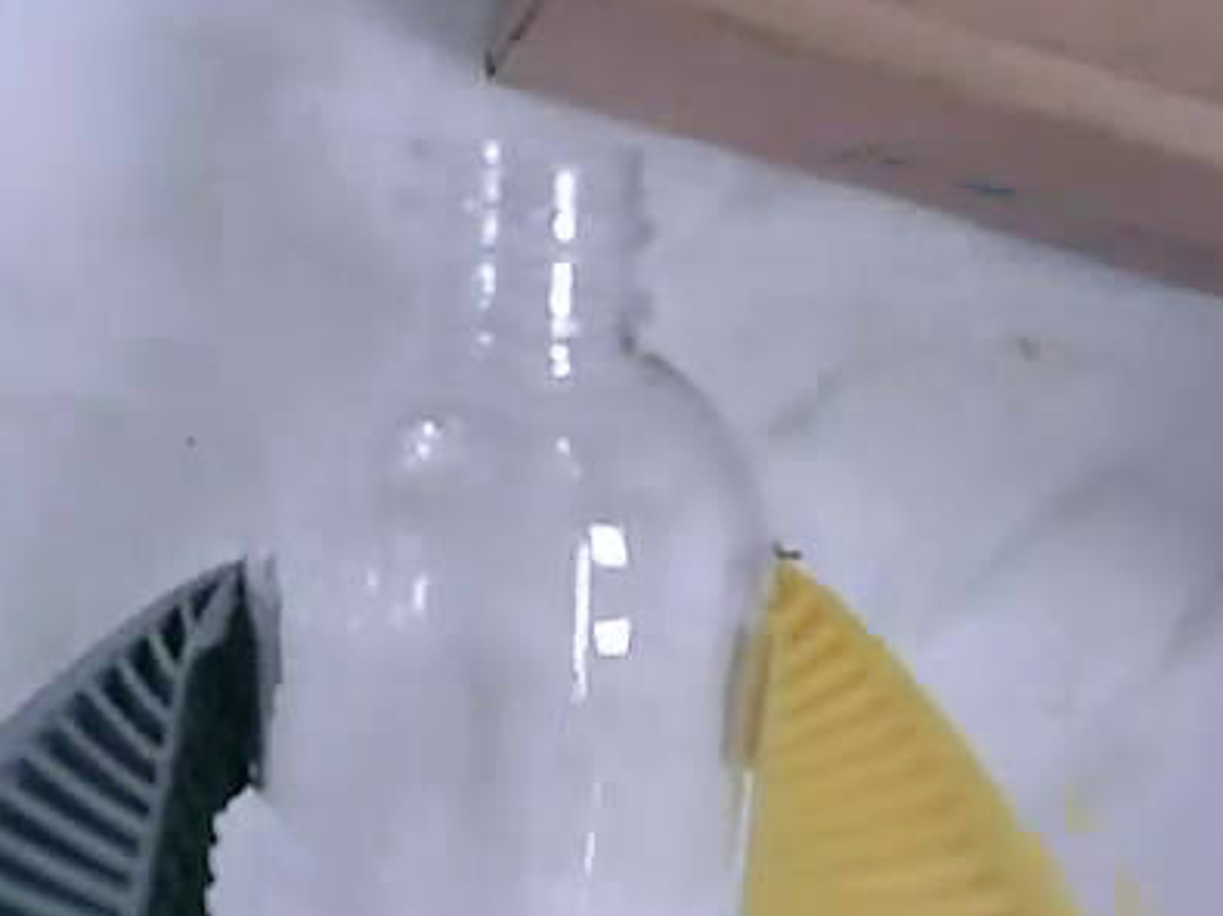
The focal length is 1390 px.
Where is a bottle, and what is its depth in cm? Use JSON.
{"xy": [521, 574], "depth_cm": 12.3}
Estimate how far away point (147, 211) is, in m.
0.150
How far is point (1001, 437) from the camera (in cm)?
15.6
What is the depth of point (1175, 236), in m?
0.132
